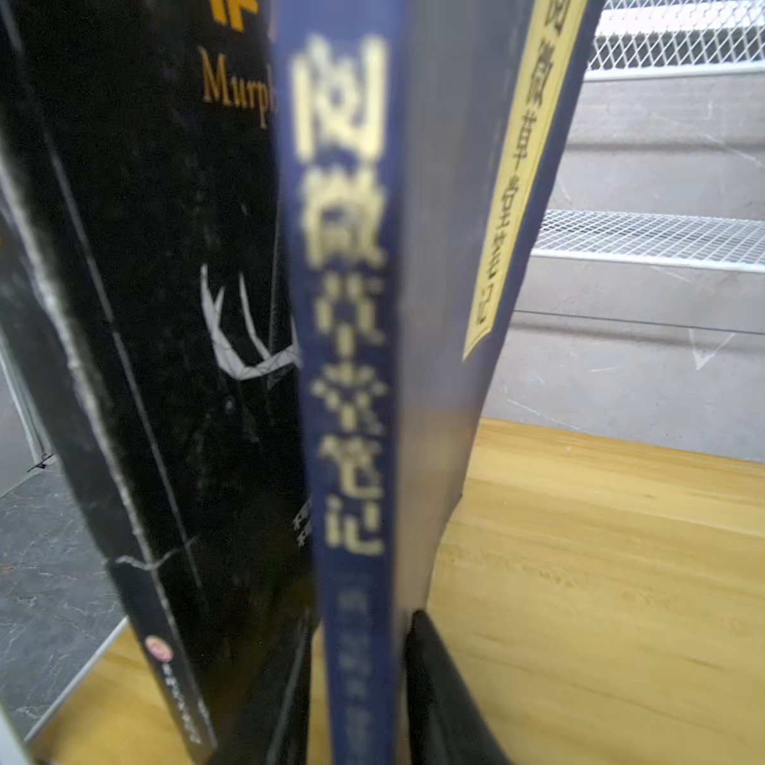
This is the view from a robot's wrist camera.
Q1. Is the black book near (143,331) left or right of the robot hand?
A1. Left.

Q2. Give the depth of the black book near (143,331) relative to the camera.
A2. Approximately 7.1 cm.

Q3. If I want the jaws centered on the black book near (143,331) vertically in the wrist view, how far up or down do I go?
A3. Up by 6.3 cm.

